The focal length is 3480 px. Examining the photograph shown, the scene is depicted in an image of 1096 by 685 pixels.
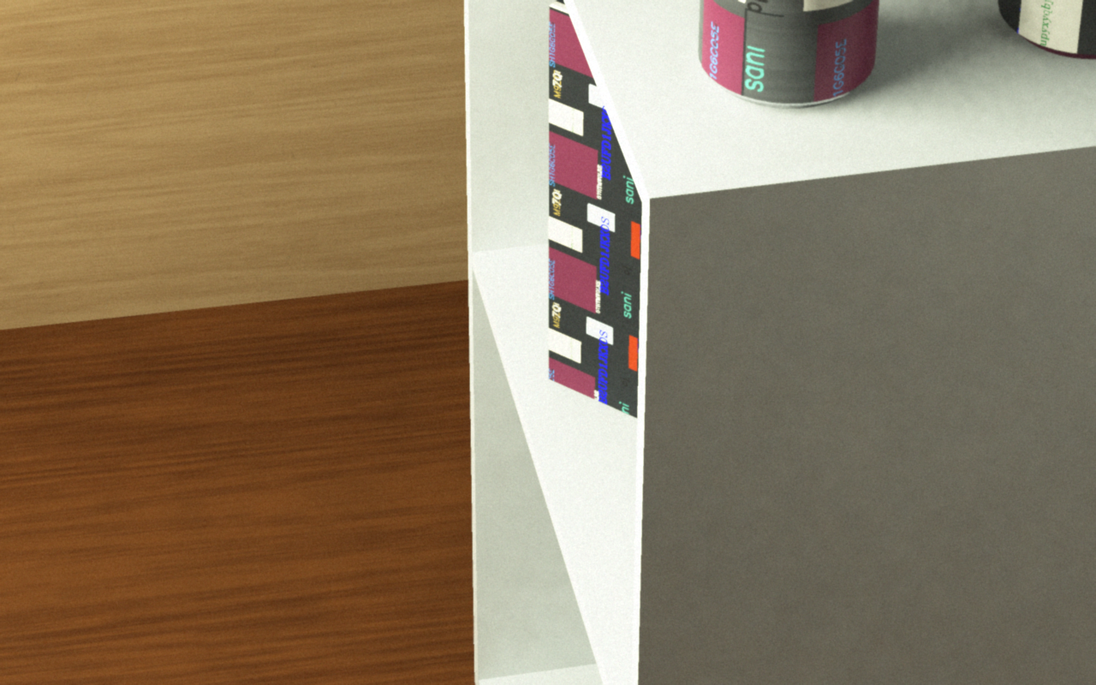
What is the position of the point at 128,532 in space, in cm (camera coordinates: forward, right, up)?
(197.1, -23.8, -10.8)

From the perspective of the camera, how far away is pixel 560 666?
1.867 metres

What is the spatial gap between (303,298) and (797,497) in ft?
2.798

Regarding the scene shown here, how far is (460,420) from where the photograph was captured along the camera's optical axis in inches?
80.72

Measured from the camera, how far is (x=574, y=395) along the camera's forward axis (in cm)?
159.9

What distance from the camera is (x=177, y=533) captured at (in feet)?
6.462

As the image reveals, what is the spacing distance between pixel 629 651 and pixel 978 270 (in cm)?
26.9

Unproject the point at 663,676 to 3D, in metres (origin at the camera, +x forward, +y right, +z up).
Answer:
(1.376, 0.046, -0.132)

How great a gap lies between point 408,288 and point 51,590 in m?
0.338

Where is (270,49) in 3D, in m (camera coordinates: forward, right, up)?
(2.032, -0.162, 0.171)

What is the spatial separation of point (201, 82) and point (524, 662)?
41.5 centimetres

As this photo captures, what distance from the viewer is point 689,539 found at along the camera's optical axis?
1.335 metres

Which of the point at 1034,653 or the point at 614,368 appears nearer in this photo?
the point at 1034,653

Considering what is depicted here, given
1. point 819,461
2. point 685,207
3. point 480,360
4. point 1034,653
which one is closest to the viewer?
point 685,207

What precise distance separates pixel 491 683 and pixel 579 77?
0.472m

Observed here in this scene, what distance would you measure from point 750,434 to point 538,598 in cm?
54.0

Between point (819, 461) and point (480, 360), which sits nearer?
point (819, 461)

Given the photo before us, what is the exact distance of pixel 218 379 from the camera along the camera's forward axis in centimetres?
208.1

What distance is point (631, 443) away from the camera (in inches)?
61.86

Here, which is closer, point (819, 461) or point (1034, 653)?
point (819, 461)

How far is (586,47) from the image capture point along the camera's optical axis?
1.321m

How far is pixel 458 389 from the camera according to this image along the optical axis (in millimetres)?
2074

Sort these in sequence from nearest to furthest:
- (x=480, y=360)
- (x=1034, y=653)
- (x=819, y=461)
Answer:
(x=819, y=461) → (x=1034, y=653) → (x=480, y=360)
